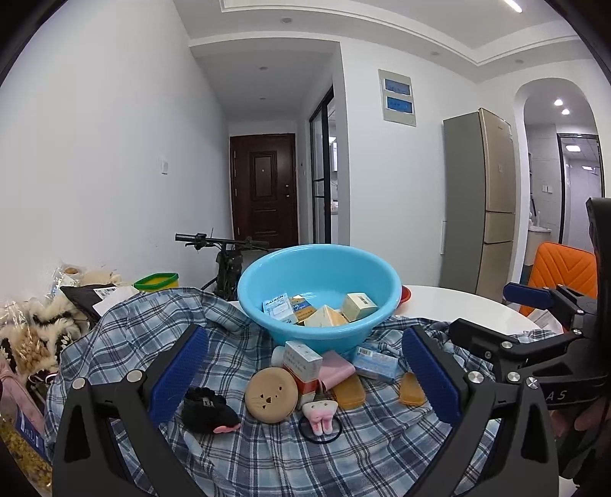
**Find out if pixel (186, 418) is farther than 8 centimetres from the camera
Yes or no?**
yes

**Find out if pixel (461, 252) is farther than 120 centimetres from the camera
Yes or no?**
yes

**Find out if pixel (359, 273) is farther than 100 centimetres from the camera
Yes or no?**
no

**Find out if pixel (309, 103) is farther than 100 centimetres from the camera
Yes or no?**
yes

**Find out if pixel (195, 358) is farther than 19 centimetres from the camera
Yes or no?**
no

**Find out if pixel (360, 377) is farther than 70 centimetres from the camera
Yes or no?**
no

